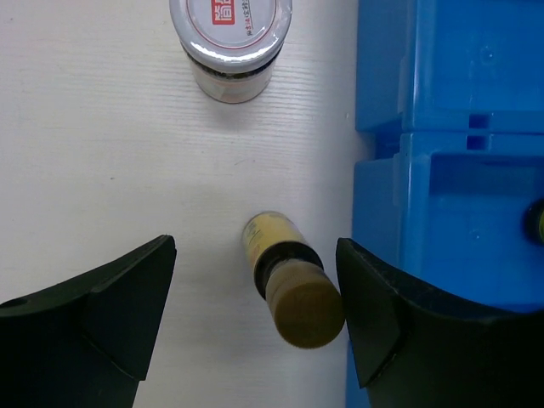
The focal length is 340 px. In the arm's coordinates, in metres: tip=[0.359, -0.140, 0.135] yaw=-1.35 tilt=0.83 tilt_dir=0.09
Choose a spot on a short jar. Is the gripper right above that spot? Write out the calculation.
Short jar: at (230, 47)
Spot straight below the gripper: (240, 218)
Offset right in the image: about -0.009 m
Offset up in the image: about 0.096 m
Image right, in the arm's axes = (cos(yaw), sin(yaw)) = (cos(-1.35), sin(-1.35)) = (0.219, -0.976)
Image up, in the arm's axes = (-sin(yaw), cos(yaw)) = (0.976, 0.219)
Move = offset right * image right + offset up * image up = -0.009 * (0.219, -0.976) + 0.096 * (0.976, 0.219) = (0.092, 0.030) m
Target = tip + move = (0.359, -0.140) + (0.092, 0.030) = (0.451, -0.110) m
Length of the move = sqrt(0.092^2 + 0.030^2) = 0.097 m
Lined up (within 0.02 m)? 0.097 >= 0.02, so no
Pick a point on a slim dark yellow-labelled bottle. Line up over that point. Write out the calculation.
Slim dark yellow-labelled bottle: at (289, 280)
Spot straight below the gripper: (240, 218)
Offset right in the image: about 0.012 m
Offset up in the image: about -0.011 m
Image right, in the arm's axes = (cos(yaw), sin(yaw)) = (cos(-1.35), sin(-1.35)) = (0.219, -0.976)
Image up, in the arm's axes = (-sin(yaw), cos(yaw)) = (0.976, 0.219)
Move = offset right * image right + offset up * image up = 0.012 * (0.219, -0.976) + (-0.011) * (0.976, 0.219) = (-0.008, -0.014) m
Target = tip + move = (0.359, -0.140) + (-0.008, -0.014) = (0.351, -0.154) m
Length of the move = sqrt((-0.008)^2 + (-0.014)^2) = 0.016 m
Already lined up (within 0.02 m)? 0.016 < 0.02, so yes
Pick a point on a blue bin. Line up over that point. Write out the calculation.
Blue bin: at (450, 170)
Spot straight below the gripper: (240, 218)
Offset right in the image: about 0.178 m
Offset up in the image: about 0.039 m
Image right, in the arm's axes = (cos(yaw), sin(yaw)) = (cos(-1.35), sin(-1.35)) = (0.219, -0.976)
Image up, in the arm's axes = (-sin(yaw), cos(yaw)) = (0.976, 0.219)
Move = offset right * image right + offset up * image up = 0.178 * (0.219, -0.976) + 0.039 * (0.976, 0.219) = (0.077, -0.165) m
Target = tip + move = (0.359, -0.140) + (0.077, -0.165) = (0.436, -0.305) m
Length of the move = sqrt(0.077^2 + (-0.165)^2) = 0.182 m
Already lined up (within 0.02 m)? 0.182 >= 0.02, so no
